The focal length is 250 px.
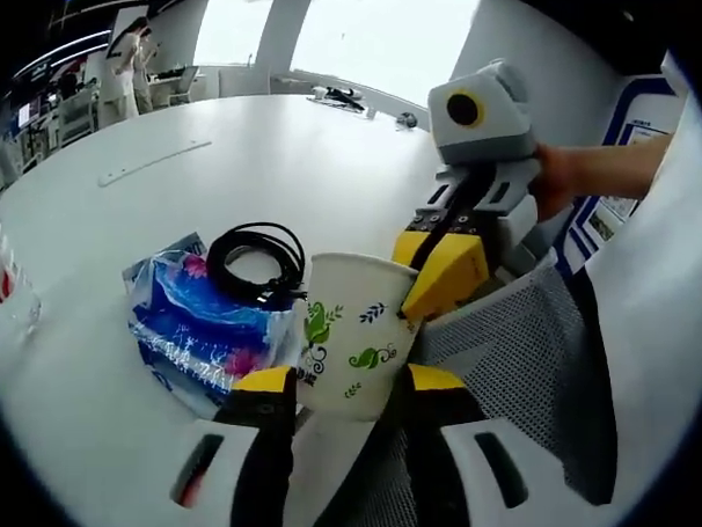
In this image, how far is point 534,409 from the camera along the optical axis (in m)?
0.12

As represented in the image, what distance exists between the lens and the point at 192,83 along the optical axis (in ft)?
6.06

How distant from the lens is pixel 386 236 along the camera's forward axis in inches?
14.75

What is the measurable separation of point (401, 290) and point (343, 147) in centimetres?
63.0

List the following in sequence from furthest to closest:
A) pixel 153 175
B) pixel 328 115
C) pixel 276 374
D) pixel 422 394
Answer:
pixel 328 115 → pixel 153 175 → pixel 276 374 → pixel 422 394

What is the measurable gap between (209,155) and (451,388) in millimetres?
548

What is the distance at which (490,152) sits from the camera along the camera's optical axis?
0.443 feet

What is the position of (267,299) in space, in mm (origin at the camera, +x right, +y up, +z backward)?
(-74, -32, -206)

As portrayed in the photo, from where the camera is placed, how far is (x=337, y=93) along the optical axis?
4.598 ft

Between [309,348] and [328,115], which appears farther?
[328,115]

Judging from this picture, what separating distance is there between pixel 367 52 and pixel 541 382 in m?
2.74

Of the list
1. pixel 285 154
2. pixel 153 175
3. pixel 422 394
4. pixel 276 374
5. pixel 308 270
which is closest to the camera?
pixel 422 394

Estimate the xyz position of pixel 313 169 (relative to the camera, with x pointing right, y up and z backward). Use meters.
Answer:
(-0.078, 0.195, -0.478)

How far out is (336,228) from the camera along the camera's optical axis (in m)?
0.35

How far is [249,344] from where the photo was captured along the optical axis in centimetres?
16.6

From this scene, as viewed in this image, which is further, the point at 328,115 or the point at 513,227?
the point at 328,115

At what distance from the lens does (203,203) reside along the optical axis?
1.007 ft

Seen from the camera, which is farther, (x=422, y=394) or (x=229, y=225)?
(x=229, y=225)

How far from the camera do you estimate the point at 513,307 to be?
0.18 meters

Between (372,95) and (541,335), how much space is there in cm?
255.3

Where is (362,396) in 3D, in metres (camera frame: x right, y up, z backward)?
(0.005, -0.064, -0.105)

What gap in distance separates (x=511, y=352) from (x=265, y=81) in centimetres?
204.0

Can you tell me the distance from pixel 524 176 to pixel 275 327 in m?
0.20
